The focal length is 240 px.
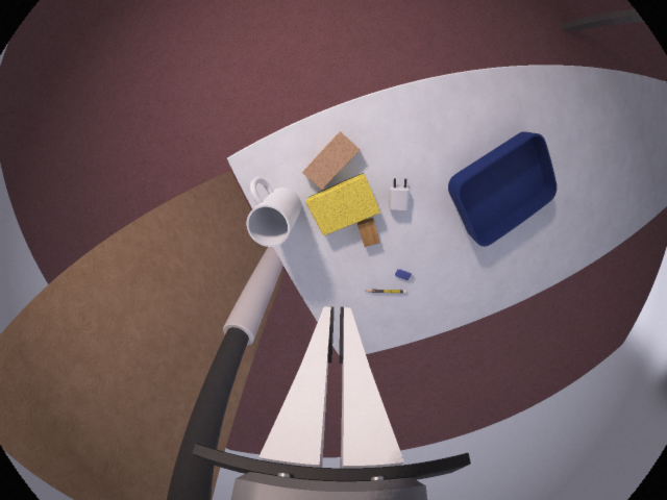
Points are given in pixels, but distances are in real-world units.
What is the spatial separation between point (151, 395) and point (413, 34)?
4.901ft

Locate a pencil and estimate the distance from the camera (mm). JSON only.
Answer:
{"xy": [388, 291], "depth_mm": 502}

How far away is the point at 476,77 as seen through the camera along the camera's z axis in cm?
29.1

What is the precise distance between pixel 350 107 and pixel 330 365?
1.741 metres

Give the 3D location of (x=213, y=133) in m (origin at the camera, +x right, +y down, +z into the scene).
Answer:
(-0.567, -0.547, 0.942)

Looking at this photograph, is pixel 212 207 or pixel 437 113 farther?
pixel 212 207

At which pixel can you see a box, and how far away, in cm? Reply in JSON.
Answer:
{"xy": [330, 160], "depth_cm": 36.6}

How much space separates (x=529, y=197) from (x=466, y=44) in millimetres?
885

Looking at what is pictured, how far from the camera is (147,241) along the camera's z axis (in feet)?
1.653

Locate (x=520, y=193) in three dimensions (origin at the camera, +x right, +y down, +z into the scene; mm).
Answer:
(386, -117, 381)

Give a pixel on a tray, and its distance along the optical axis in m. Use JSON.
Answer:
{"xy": [503, 188], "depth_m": 0.381}

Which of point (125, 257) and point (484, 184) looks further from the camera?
point (125, 257)

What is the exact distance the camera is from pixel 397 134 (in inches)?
14.11

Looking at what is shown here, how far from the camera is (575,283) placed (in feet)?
4.130

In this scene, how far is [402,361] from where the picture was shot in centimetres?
164.5

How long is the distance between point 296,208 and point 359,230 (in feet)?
0.418

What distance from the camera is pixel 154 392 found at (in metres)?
0.372

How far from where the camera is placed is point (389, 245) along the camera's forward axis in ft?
1.500

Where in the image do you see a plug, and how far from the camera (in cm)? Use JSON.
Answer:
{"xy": [404, 275], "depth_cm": 48.0}

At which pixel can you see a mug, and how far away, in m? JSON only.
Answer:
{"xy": [269, 219], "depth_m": 0.419}

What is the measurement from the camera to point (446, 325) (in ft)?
1.835

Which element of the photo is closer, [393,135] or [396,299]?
[393,135]

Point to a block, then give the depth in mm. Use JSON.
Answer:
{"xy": [368, 232], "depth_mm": 428}
